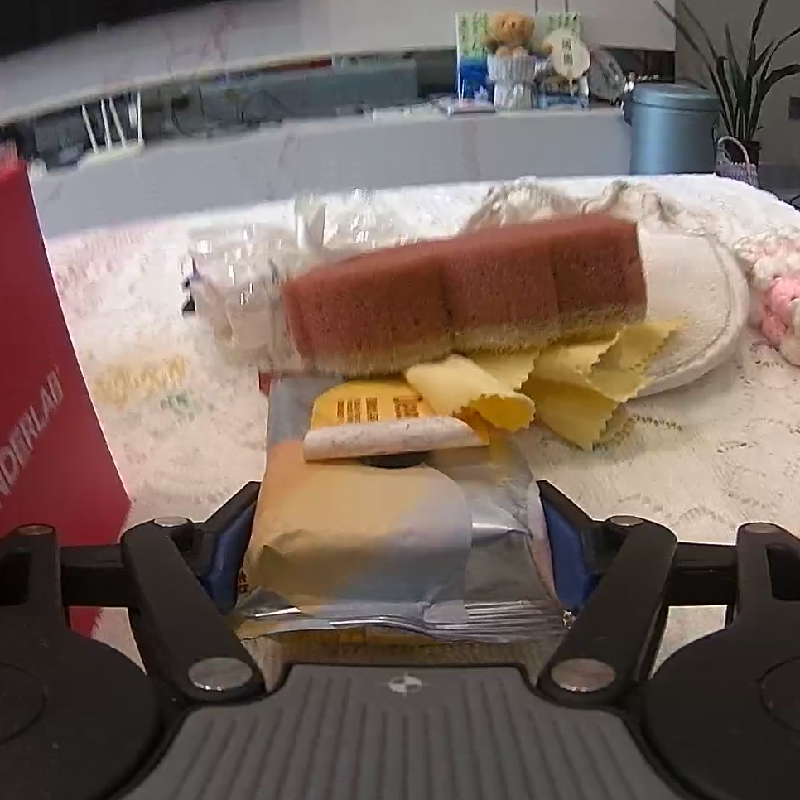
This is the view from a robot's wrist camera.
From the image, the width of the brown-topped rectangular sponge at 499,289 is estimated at 3 centimeters.
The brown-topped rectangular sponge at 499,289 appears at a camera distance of 17 centimeters.
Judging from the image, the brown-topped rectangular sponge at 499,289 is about 11 centimeters long.
